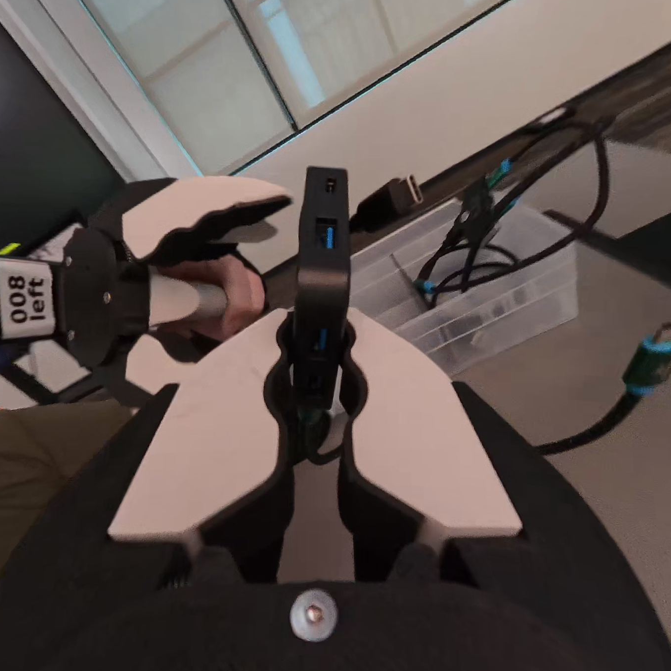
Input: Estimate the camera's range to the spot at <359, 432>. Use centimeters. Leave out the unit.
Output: 8.2
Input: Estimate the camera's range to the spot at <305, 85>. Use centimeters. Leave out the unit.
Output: 253.1
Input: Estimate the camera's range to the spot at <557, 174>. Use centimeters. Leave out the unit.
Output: 66.6
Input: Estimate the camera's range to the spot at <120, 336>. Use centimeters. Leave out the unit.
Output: 19.6
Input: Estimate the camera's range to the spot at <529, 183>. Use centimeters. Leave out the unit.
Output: 37.8
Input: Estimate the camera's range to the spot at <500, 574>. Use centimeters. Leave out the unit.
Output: 5.9
